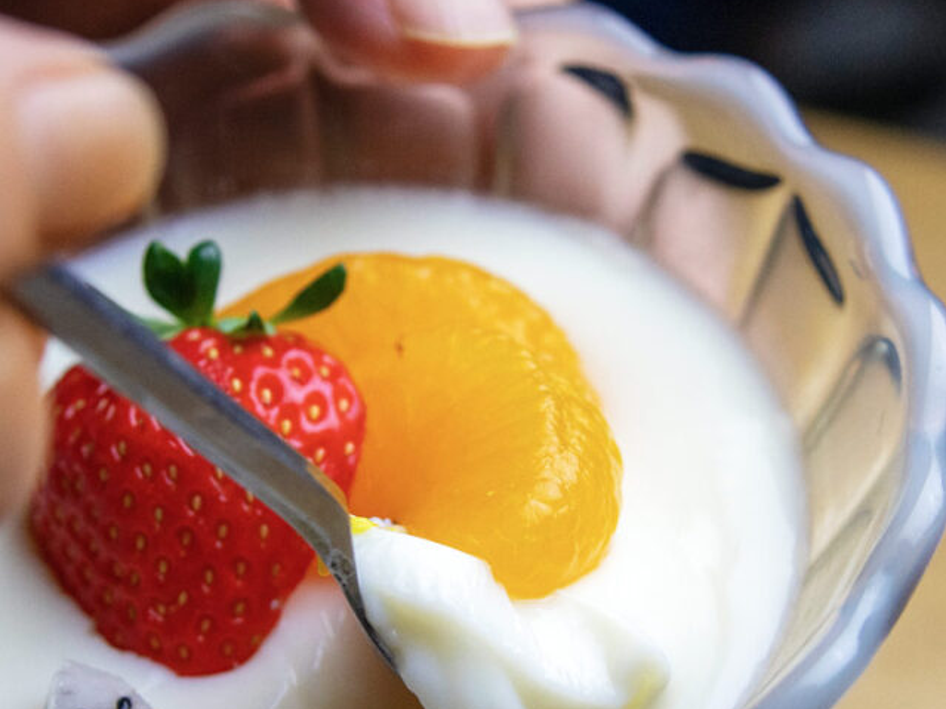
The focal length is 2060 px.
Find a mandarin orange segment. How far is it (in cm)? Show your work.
Position in the image: (470, 415)
Endpoints: (339, 256), (594, 566)
Span in pixels = √((594 - 339)² + (566 - 256)²) = 401 px
Physical span ≈ 3.3 cm
Depth = focal length · physical span / span in pixels = 2060 · 3.3 / 401 = 17.0 cm
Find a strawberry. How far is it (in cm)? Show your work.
Position in the image: (175, 499)
Endpoints: (129, 649), (335, 267)
Span in pixels = √((335 - 129)² + (649 - 267)²) = 434 px
Physical span ≈ 3.5 cm
Depth = focal length · physical span / span in pixels = 2060 · 3.5 / 434 = 16.6 cm
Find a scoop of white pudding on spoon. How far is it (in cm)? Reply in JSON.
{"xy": [504, 650], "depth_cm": 14.9}
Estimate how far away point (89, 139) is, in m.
0.12
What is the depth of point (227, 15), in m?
0.21
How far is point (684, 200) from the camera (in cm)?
20.3
